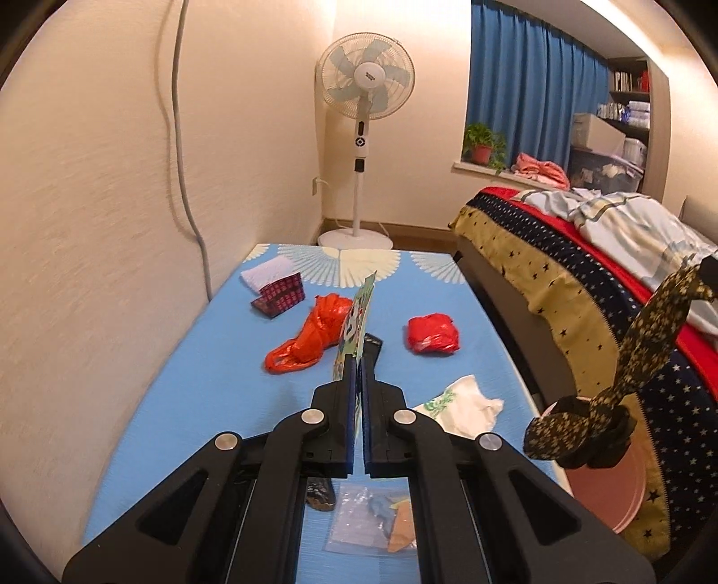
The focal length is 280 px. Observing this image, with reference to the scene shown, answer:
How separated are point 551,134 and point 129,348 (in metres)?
2.832

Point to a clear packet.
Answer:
(373,521)

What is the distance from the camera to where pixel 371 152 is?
1.387 meters

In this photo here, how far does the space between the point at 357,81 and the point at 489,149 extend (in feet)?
3.583

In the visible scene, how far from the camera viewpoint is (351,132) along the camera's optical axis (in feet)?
4.396

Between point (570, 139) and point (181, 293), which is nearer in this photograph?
point (181, 293)

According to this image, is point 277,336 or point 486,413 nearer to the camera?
point 486,413

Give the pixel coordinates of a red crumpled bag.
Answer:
(433,335)

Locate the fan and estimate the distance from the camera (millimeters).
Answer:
[366, 83], 911 millimeters

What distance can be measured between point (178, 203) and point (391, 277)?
39.4cm

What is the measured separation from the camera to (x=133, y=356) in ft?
0.750

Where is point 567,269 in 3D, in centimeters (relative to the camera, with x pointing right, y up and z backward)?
(46.3, 5.3, -48.9)

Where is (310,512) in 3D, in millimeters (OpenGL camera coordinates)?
(-42, -186, -179)

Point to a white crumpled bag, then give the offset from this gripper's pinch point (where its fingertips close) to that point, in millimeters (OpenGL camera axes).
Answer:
(462, 407), offset (115, -91, -144)

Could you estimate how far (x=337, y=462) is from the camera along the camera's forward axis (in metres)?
0.064

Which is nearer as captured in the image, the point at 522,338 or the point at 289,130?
the point at 522,338

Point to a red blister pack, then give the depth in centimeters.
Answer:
(281, 294), 42.1 centimeters

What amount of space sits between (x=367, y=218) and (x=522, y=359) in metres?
1.189

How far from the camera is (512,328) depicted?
72.2 centimetres

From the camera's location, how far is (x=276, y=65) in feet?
1.628

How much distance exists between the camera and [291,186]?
867 mm

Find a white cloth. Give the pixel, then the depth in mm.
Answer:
(267, 272), 468 mm

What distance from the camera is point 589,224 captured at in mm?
484
